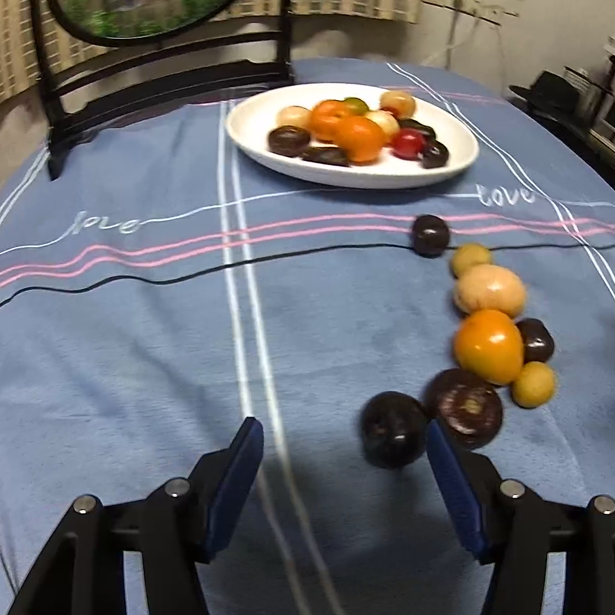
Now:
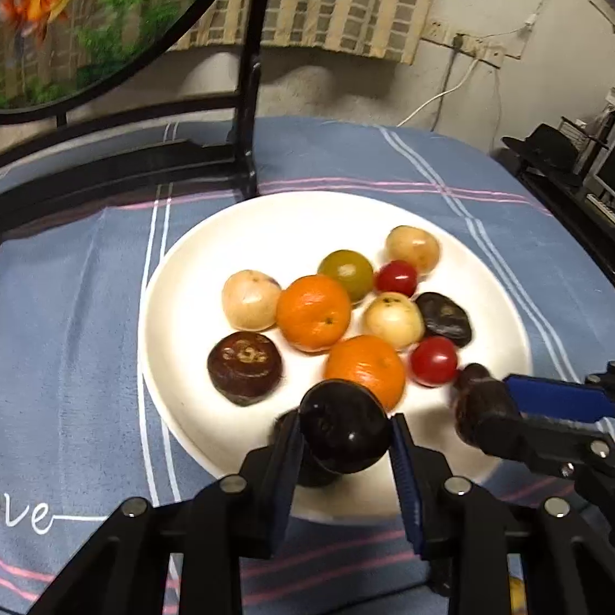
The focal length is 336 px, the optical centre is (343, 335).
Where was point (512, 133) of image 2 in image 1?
[518, 82]
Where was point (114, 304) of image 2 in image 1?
[201, 137]
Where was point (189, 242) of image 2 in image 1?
[255, 101]
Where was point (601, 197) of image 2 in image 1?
[611, 139]
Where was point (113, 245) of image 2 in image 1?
[196, 118]
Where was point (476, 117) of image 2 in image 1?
[484, 69]
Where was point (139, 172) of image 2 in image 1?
[213, 80]
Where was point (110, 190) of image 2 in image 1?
[191, 91]
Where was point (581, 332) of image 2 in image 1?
[542, 167]
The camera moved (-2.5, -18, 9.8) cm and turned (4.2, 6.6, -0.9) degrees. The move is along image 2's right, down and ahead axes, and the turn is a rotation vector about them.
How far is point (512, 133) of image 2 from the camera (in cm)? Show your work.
In image 1: (518, 82)
Lens distortion: too large to triangulate
Estimated depth ≈ 101.7 cm
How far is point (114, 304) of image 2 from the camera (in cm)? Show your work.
In image 1: (201, 137)
Lens distortion: too large to triangulate
Estimated depth ≈ 20.1 cm
